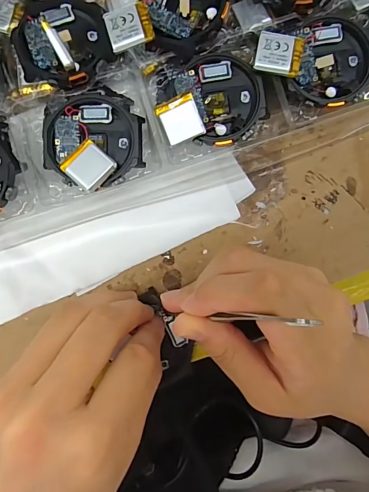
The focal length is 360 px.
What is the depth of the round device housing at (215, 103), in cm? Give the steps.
Edge pixels: (155, 99), (265, 99)
True size ≈ 6.0 cm
Size in pixels = 265 - 155 = 110 px
Distance from the camera = focal length · true size / size in pixels = 360 · 6.0 / 110 = 19.6 cm
